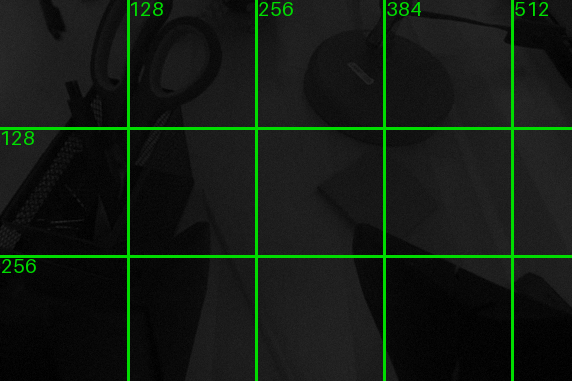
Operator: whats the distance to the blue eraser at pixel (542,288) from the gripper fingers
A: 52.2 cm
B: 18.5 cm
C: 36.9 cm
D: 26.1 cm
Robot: D: 26.1 cm
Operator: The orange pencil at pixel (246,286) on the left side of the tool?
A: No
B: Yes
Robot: B: Yes
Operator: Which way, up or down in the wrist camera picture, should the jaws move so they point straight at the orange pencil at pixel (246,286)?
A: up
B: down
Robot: B: down
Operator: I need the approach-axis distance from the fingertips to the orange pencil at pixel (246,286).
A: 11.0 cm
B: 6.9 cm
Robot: A: 11.0 cm
